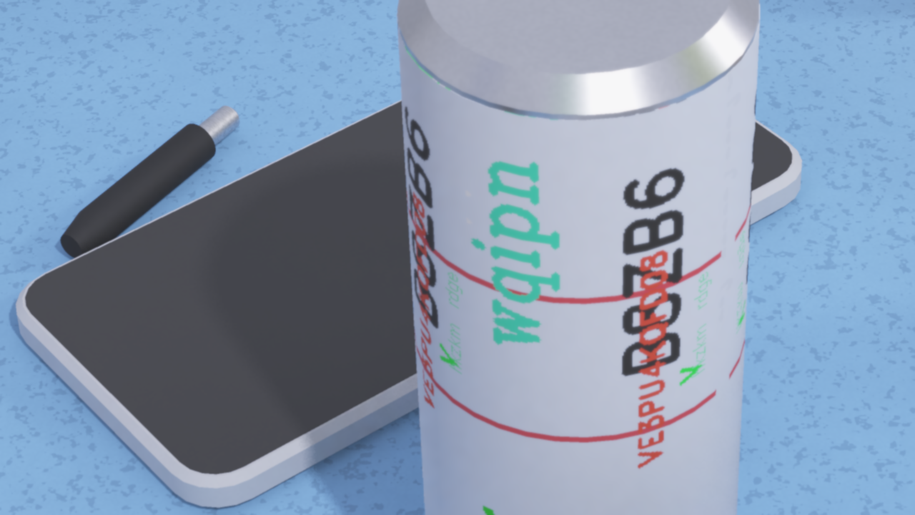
Looking at this photo, what's the depth of the plug at (x=147, y=183)? ~22.7 inches
Looking at this photo, what's the depth of the spot at (x=216, y=110)? ~23.4 inches
Looking at this photo, what's the depth of the spot at (x=221, y=425)? ~20.4 inches
Looking at this photo, what's the depth of the spot at (x=516, y=162)? ~15.6 inches
Looking at this photo, what's the depth of the spot at (x=149, y=118)? ~23.8 inches
